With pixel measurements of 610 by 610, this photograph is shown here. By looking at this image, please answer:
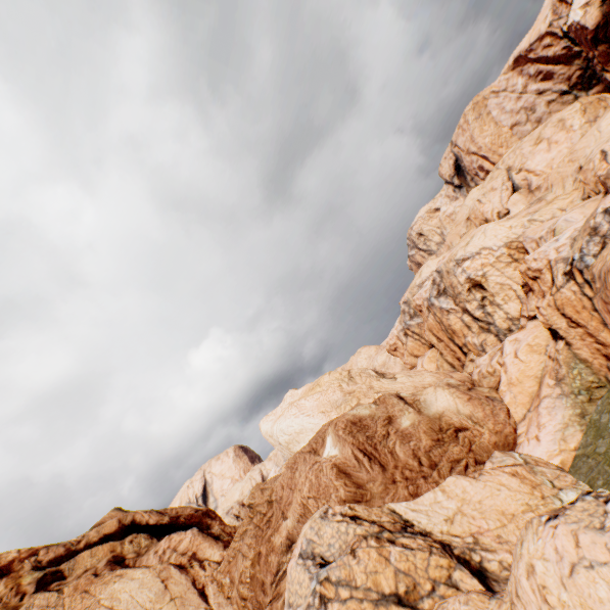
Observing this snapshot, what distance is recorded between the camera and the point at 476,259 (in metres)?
40.4

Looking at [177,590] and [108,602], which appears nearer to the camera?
[108,602]

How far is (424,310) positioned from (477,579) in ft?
139

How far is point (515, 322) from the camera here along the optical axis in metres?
37.9

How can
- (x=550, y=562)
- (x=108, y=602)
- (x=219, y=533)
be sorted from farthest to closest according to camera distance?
1. (x=219, y=533)
2. (x=108, y=602)
3. (x=550, y=562)

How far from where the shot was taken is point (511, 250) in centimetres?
3758

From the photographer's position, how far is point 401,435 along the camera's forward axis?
23.7 meters

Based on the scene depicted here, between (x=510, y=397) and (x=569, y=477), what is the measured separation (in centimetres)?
862

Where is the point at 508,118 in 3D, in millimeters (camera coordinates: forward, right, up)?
(76366, 46810, 42779)

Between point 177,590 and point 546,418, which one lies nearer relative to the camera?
point 177,590

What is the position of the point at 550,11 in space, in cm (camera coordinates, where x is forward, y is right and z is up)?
(5922, 4338, 5165)

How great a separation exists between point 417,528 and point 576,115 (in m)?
52.5

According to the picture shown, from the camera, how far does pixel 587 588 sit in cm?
893

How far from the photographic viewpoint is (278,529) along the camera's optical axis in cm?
2163

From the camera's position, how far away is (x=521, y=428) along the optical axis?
25.9 m

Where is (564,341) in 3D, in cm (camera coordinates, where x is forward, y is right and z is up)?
(2319, 1851, -268)

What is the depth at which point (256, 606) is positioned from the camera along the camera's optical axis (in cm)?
2062

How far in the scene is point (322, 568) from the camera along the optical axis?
16.3 meters

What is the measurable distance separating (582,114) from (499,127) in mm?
41990

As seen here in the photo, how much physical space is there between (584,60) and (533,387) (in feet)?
220

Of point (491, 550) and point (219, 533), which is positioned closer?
point (491, 550)

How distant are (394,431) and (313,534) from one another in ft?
30.5

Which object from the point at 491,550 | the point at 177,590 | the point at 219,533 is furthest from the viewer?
the point at 219,533
